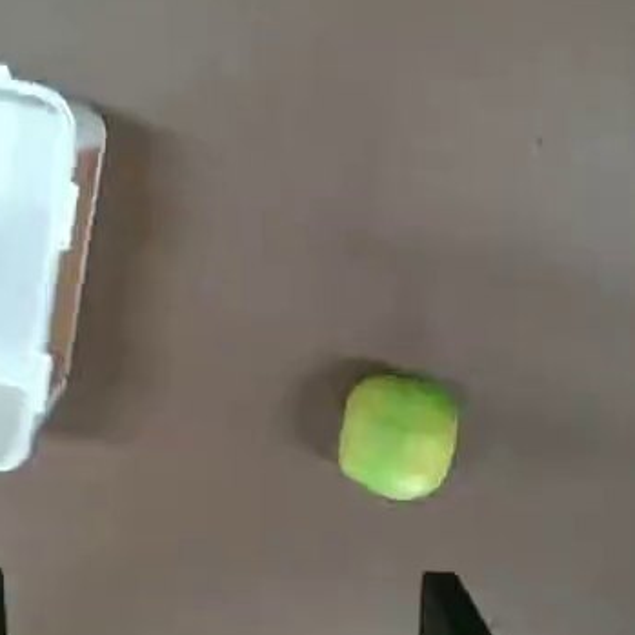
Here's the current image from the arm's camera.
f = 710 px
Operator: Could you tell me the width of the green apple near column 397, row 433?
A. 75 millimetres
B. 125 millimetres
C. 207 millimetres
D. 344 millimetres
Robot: A
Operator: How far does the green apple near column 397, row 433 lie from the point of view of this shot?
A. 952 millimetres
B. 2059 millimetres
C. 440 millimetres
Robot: C
